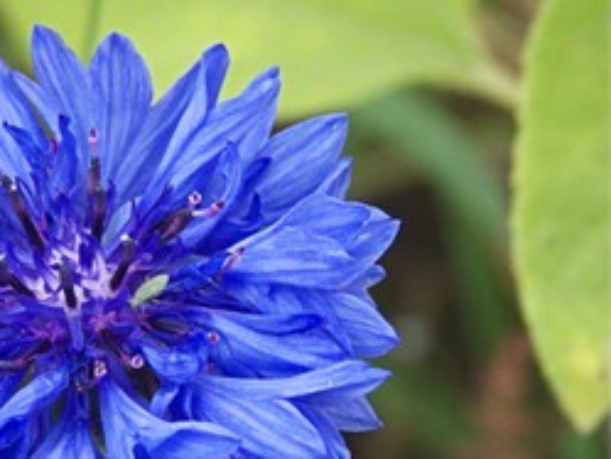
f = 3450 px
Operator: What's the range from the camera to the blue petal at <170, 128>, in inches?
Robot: 9
